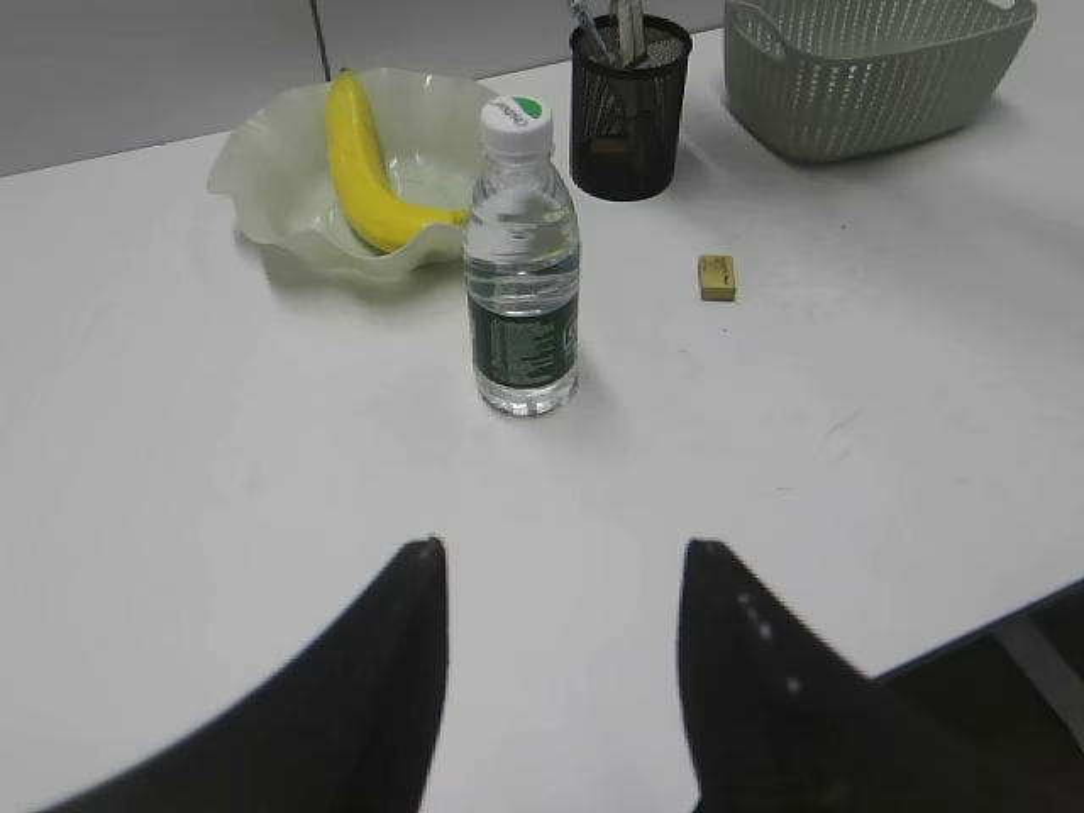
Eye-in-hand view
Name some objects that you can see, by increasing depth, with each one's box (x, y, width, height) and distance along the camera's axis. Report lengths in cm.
clear plastic water bottle: [464, 97, 115, 318]; 36.8 cm
small yellow block: [698, 256, 39, 45]; 52.2 cm
yellow banana: [325, 71, 142, 180]; 53.0 cm
black mesh pen holder: [569, 15, 124, 185]; 55.3 cm
gray plastic basket: [725, 0, 312, 163]; 56.5 cm
white bowl: [208, 68, 287, 210]; 58.0 cm

